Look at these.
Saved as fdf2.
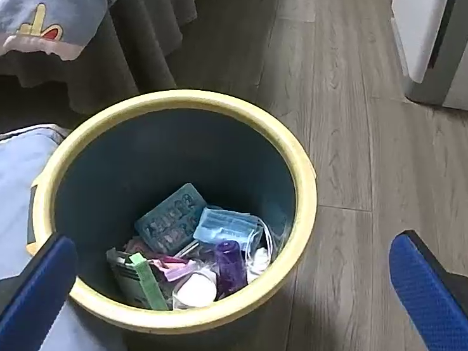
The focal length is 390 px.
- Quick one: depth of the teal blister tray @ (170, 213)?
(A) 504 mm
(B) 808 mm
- (A) 504 mm
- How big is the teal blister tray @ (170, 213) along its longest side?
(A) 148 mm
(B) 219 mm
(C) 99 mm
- (C) 99 mm
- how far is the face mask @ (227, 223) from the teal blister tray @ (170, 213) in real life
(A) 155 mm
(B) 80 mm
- (B) 80 mm
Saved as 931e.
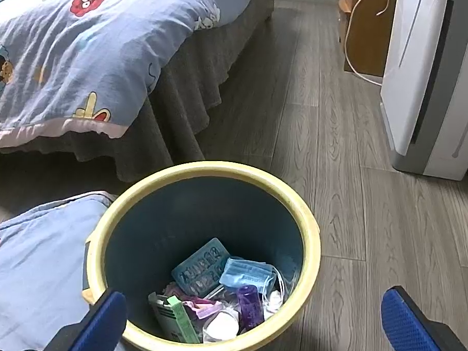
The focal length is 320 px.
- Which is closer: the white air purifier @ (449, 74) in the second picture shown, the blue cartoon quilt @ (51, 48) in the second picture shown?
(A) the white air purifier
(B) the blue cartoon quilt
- (B) the blue cartoon quilt
